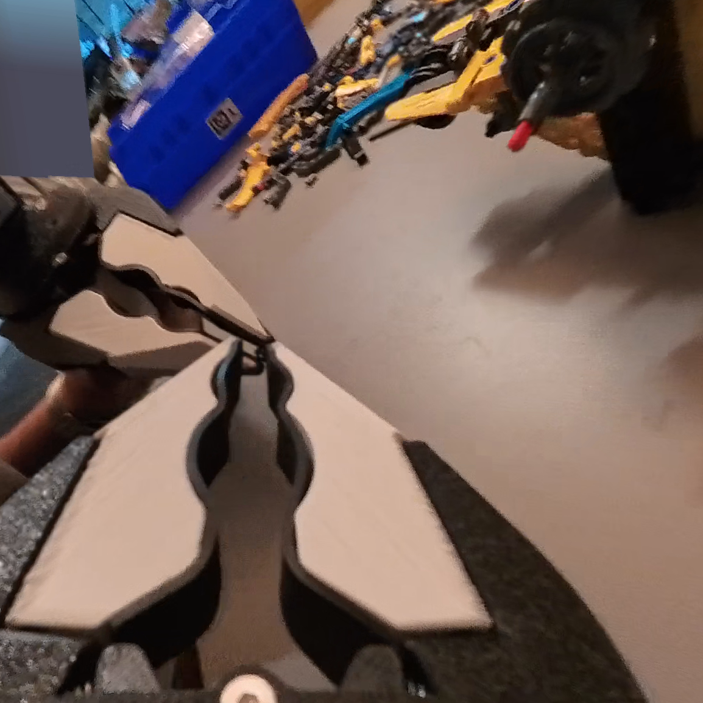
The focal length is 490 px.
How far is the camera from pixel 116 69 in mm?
1802

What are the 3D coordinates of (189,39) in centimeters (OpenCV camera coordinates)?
(-24.1, -44.2, 71.5)

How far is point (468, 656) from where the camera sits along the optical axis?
0.200ft

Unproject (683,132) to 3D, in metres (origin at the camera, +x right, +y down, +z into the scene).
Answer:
(0.113, -0.075, 0.207)

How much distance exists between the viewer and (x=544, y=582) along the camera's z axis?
2.88 inches

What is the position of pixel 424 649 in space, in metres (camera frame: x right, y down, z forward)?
(0.009, 0.038, 0.061)

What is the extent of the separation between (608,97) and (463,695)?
0.173m

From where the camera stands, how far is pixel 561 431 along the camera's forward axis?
186 millimetres

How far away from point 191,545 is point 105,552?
0.013 metres

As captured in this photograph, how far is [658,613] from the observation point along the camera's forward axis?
14.1 cm

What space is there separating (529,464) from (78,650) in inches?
6.34

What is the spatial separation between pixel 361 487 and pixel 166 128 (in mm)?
628

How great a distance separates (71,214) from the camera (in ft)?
0.722

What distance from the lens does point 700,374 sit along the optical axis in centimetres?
17.7

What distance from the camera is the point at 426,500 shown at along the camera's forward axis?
0.084 meters

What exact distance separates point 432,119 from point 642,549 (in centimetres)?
20.7

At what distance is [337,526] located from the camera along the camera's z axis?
0.251ft
